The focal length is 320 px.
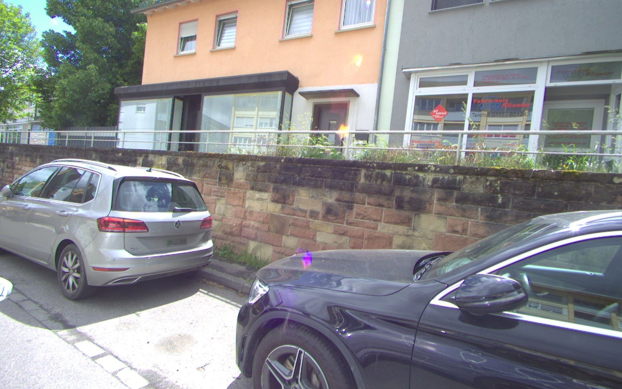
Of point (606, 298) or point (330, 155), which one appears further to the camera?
point (330, 155)

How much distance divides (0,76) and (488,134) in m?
24.7

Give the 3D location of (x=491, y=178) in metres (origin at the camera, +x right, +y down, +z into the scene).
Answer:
(2.12, -0.28, 3.77)

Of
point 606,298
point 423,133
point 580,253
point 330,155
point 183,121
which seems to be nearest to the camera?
point 580,253

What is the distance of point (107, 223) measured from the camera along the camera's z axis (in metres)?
3.57

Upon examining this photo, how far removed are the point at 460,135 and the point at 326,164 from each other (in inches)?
73.8

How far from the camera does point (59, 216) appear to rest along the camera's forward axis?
381 centimetres

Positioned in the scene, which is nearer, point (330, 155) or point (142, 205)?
point (142, 205)

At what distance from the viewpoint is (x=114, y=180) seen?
3719mm

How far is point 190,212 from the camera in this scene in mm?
4274

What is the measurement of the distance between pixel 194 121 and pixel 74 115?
655 cm

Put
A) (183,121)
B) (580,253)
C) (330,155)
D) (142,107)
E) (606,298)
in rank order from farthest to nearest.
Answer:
(142,107)
(183,121)
(330,155)
(606,298)
(580,253)

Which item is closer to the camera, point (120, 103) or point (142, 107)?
point (142, 107)

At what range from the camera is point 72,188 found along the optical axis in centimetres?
396

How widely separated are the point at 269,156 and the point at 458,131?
3.15 m

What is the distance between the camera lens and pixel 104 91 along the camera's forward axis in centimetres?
1416

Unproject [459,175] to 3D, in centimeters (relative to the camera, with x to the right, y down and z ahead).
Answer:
(181, -33, 395)

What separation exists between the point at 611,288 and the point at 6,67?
98.3ft

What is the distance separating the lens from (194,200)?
444 cm

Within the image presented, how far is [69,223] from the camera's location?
12.3 ft

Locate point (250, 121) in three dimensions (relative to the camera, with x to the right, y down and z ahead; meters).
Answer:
(-2.01, -2.56, 10.37)

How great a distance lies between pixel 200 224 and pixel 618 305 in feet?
14.3

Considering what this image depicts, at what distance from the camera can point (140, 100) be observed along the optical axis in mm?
12763
